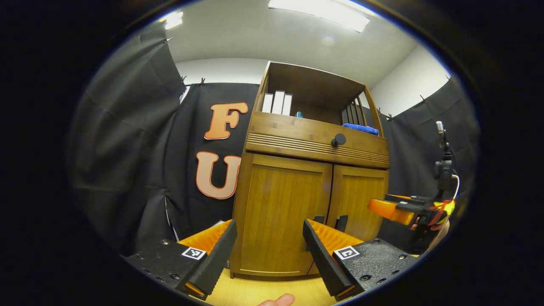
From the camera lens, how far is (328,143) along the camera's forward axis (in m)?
0.392

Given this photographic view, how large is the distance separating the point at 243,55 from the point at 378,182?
8.047ft

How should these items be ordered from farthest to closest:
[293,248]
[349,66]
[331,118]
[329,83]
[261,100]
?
[349,66]
[331,118]
[329,83]
[261,100]
[293,248]

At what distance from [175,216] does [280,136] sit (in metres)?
0.954

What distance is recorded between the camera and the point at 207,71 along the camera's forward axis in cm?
146.8

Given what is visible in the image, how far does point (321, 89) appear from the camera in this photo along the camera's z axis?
71.0 centimetres

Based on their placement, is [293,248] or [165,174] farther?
[165,174]

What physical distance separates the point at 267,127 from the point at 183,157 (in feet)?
2.316

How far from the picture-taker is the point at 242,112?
0.866 metres

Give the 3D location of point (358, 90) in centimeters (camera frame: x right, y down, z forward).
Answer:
(54.8, -46.3, 62.9)

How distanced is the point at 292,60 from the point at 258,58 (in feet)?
1.763

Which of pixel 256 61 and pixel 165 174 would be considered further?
pixel 256 61

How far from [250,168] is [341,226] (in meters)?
0.336

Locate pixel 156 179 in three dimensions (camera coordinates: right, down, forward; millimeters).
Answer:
(-750, 174, 649)

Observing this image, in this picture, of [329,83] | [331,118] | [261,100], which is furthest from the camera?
[331,118]

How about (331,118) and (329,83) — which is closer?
(329,83)

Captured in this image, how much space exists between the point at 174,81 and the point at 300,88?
0.926 meters

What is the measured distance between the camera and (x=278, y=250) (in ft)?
0.990

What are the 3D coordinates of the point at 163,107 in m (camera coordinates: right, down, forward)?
(-0.746, -0.381, 0.674)

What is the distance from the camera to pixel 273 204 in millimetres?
338

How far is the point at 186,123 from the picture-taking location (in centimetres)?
82.6

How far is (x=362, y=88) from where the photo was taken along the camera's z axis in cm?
59.6

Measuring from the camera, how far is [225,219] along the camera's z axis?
0.763 m
